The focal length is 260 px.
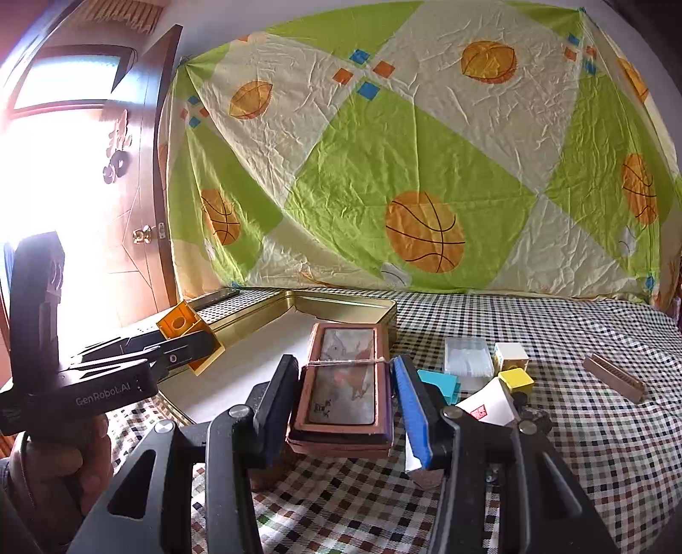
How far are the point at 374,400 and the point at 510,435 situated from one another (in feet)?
0.186

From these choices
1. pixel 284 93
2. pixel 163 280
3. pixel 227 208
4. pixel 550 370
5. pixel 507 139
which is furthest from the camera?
pixel 163 280

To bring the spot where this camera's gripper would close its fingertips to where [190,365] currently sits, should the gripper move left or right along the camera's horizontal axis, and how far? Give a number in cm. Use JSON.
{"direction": "left", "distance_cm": 10.7}

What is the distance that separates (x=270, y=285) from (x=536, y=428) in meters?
0.632

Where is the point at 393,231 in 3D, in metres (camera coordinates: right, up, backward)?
(0.095, 0.121, -0.493)

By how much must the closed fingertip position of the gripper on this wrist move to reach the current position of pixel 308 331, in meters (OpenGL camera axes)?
(-0.054, -0.020, -0.256)

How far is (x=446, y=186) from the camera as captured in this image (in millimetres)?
431

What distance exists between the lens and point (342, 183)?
1.636 feet

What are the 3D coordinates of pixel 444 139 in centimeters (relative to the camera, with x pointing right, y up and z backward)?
(18.8, 28.9, -40.3)

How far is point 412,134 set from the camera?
0.420 metres

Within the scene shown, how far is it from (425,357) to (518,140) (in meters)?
0.436

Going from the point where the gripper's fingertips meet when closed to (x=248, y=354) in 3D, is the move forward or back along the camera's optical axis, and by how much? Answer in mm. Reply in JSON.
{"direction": "forward", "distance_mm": 193}

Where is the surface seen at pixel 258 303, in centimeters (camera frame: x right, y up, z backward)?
(-13.0, -1.6, -38.7)

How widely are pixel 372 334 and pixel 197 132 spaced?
795mm

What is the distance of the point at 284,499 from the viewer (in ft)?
0.436

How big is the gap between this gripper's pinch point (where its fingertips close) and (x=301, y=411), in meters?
0.038

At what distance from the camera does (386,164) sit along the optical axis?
1.494ft

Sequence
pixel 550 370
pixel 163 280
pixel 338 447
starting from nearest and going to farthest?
pixel 338 447, pixel 550 370, pixel 163 280

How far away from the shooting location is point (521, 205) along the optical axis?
38.8 centimetres

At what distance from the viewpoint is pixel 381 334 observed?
0.447ft

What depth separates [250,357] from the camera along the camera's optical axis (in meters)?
0.315

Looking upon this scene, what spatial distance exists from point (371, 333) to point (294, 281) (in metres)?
0.516

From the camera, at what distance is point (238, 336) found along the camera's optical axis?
1.167ft

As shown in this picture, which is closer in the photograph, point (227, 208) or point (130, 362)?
point (130, 362)

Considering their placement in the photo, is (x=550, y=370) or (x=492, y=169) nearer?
(x=550, y=370)

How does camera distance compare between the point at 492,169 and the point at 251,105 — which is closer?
the point at 492,169

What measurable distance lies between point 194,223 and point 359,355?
0.760m
